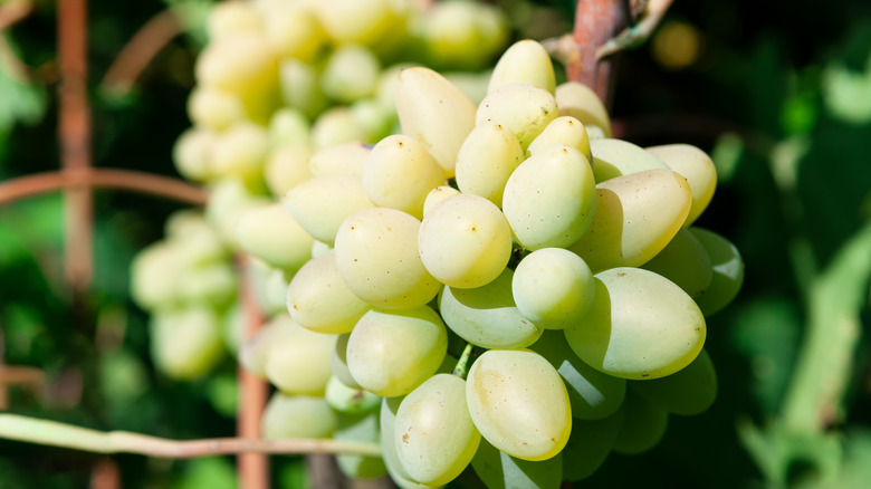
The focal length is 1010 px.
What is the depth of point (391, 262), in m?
0.217
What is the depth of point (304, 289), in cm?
22.7
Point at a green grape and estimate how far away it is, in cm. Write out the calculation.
Position in the image: (638, 326)
Opposite edges: (567, 327), (705, 327)
Size in pixels = 705 - 567 = 138 px
Real size ≈ 2.9 cm
Depth = focal length · real size / size in pixels = 1010 · 2.9 / 138 = 21.2 cm
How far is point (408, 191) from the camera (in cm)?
22.5
